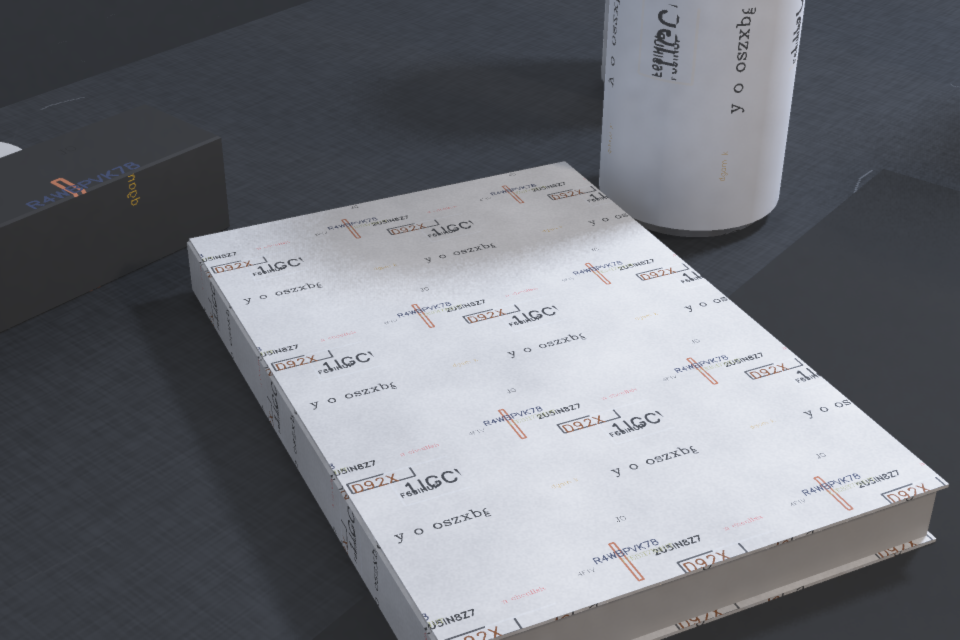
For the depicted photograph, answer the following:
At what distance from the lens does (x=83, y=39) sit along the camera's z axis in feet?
9.160

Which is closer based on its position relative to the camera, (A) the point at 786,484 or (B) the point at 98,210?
(A) the point at 786,484

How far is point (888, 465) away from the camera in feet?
1.208

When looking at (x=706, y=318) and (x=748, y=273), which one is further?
(x=748, y=273)

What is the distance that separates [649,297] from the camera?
0.438 metres

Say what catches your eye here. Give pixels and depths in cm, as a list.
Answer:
- book (548, 416): 38.5 cm

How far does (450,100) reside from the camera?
615 mm

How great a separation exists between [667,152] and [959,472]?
154 mm

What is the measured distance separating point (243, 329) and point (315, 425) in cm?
5.6

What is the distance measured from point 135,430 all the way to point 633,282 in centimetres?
15.8

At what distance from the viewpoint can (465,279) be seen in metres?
0.447

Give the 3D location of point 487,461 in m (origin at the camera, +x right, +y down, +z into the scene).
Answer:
(0.002, 0.037, 0.368)

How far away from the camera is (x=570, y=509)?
0.352m

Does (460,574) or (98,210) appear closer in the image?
(460,574)

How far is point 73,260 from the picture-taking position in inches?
18.36

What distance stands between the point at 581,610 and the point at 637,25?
22.7 cm

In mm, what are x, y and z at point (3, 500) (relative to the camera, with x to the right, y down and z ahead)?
(-129, 49, 385)

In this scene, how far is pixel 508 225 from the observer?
47.7 cm
